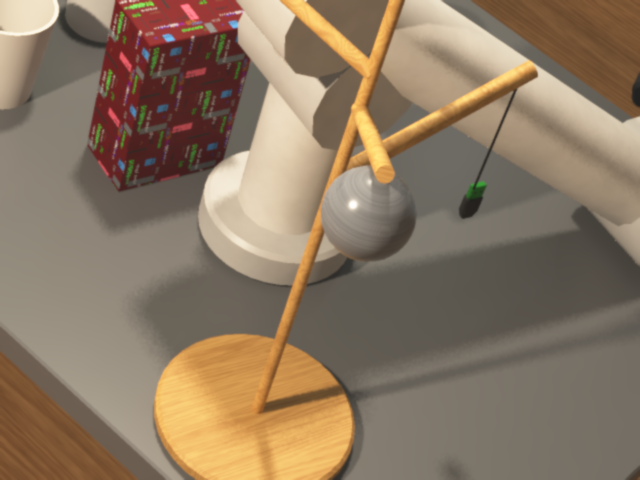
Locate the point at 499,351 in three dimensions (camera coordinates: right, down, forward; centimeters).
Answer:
(15.0, 9.3, 142.3)

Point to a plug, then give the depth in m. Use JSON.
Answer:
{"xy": [472, 200], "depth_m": 1.234}

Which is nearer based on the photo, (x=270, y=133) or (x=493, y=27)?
(x=270, y=133)

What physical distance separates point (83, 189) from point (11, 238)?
0.087m

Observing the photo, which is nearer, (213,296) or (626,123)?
(213,296)

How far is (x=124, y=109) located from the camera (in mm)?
1397

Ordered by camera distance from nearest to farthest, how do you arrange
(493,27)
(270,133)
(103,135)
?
(270,133), (103,135), (493,27)

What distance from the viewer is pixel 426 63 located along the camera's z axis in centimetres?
127.8

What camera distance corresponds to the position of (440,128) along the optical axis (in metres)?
1.135

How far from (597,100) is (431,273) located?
0.334 meters

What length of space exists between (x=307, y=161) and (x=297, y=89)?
0.088 meters

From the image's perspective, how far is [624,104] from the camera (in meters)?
2.902

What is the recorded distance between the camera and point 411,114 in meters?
1.610

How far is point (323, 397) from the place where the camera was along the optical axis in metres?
1.324

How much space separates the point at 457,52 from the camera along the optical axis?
50.81 inches

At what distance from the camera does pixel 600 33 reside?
9.941 ft

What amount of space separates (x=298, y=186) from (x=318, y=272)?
0.085m

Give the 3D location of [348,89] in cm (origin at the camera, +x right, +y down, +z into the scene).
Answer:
(2.1, -11.2, 126.9)
